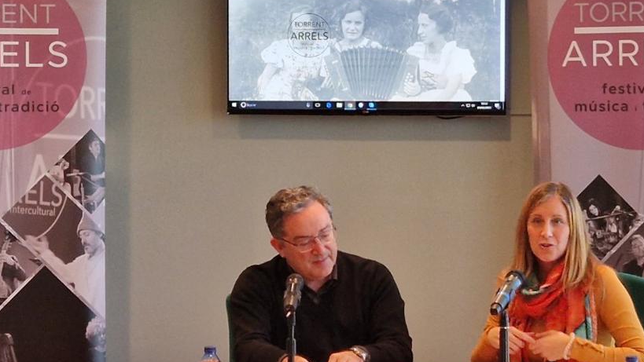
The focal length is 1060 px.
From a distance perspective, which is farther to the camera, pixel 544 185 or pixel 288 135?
pixel 288 135

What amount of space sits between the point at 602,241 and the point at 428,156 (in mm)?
991

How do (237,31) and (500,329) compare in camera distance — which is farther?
(237,31)

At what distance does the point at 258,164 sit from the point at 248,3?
2.54 feet

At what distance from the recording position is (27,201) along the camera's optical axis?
4475 millimetres

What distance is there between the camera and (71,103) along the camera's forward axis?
4.50 m

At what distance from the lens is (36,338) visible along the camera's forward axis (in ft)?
14.7

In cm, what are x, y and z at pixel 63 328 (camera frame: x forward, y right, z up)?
(449, -110, -63)

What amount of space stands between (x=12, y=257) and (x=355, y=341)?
178cm

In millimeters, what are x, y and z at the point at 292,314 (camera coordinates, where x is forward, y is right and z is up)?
(2807, -79, -355)

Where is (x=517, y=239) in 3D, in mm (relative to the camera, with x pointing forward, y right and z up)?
(3403, 627, -190)

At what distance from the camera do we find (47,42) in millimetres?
4498

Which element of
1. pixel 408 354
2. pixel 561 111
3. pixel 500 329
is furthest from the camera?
pixel 561 111

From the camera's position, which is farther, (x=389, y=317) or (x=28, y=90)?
(x=28, y=90)

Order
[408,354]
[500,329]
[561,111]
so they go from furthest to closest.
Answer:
[561,111], [408,354], [500,329]

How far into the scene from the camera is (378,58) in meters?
4.96

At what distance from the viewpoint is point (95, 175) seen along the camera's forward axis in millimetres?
4518

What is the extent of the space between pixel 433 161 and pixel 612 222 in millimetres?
974

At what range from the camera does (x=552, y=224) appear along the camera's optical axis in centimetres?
331

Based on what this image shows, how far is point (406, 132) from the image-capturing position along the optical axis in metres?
5.07

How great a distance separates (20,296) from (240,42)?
1.55 metres

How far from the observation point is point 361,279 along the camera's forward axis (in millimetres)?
3426

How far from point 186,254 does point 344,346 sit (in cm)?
193
